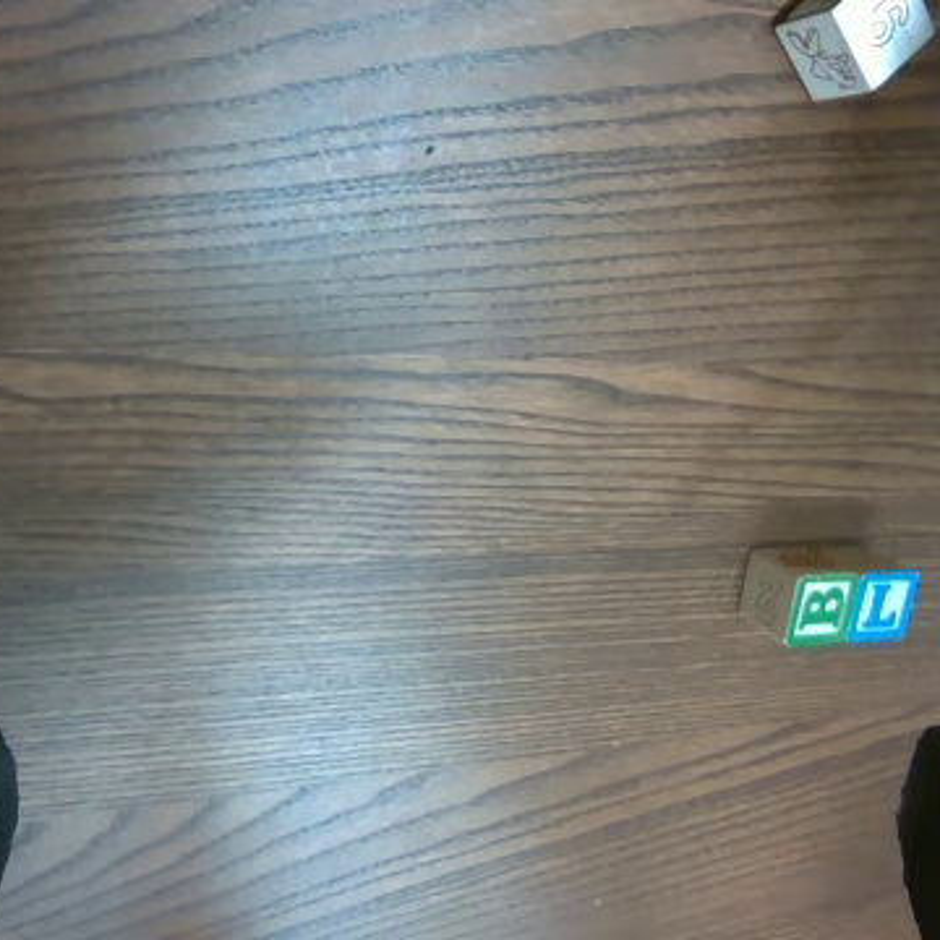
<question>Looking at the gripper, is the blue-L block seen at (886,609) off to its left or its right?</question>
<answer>Right</answer>
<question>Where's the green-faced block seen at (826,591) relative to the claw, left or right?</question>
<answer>Right</answer>
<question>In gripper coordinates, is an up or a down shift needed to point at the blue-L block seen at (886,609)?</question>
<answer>Down</answer>
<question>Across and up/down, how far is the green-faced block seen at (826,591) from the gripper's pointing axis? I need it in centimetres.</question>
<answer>Right 14.8 centimetres / down 11.2 centimetres</answer>
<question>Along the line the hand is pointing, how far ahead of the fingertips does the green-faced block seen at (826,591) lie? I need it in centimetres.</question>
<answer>~20.2 centimetres</answer>
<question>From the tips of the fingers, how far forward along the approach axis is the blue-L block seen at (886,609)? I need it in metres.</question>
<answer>~0.207 metres</answer>
